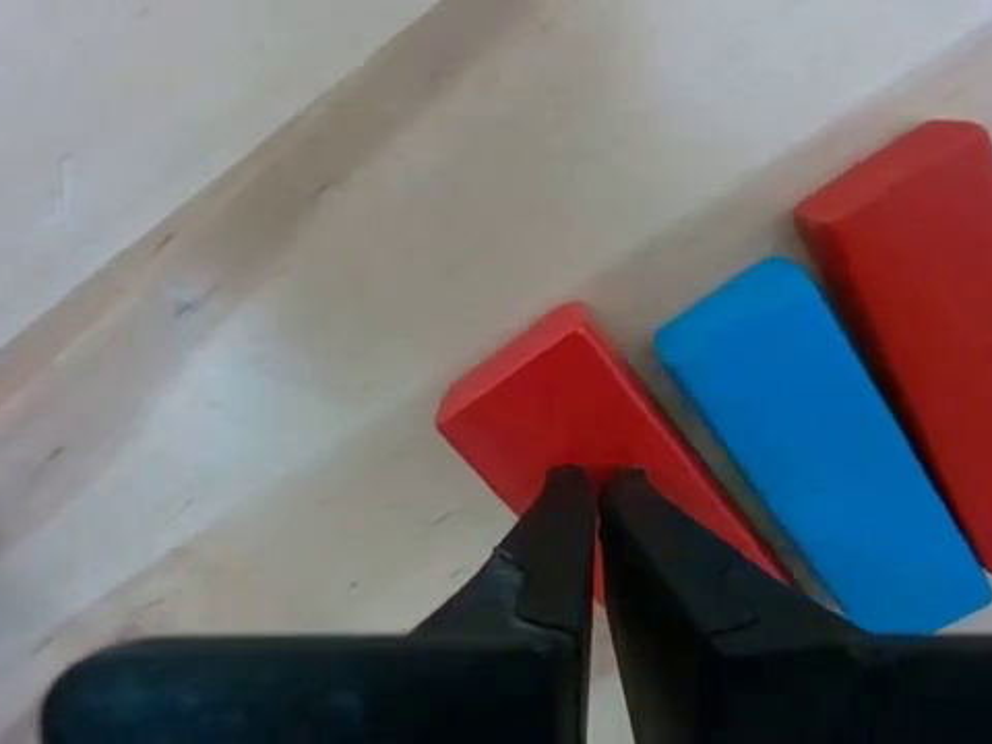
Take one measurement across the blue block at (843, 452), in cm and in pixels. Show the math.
Real size ≈ 2.3 cm
Edge pixels: (767, 505), (893, 419)
Size in pixels = √((893 - 767)² + (505 - 419)²) = 153 px
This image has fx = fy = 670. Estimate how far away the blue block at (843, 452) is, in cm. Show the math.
Depth = focal length × real size / size in pixels = 670 × 2.3 / 153 = 10.1 cm
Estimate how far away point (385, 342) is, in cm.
11.2
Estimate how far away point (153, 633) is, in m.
0.137
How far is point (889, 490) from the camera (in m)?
0.107
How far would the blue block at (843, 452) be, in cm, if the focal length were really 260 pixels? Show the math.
Depth = focal length × real size / size in pixels = 260 × 2.3 / 153 = 3.9 cm
